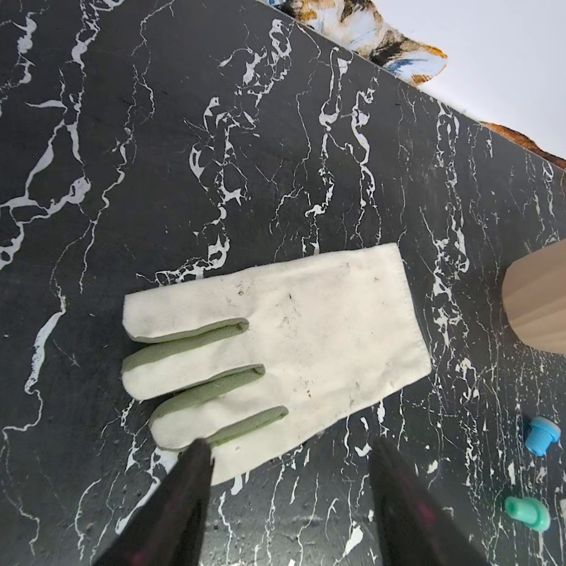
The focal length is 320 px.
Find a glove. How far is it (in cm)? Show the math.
Position in the image: (283, 345)
Edge pixels: (138, 399), (415, 319)
Size in the image = sqrt((415 - 138)**2 + (399 - 319)**2) = 288 px
Real size ~ 25.0 cm
Depth = focal length * real size / size in the image = 320 * 25.0 / 288 = 27.8 cm
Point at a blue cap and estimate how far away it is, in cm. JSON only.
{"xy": [545, 435], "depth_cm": 34.5}
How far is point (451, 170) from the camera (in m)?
0.40
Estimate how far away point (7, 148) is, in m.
0.21
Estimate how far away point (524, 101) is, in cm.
44.5
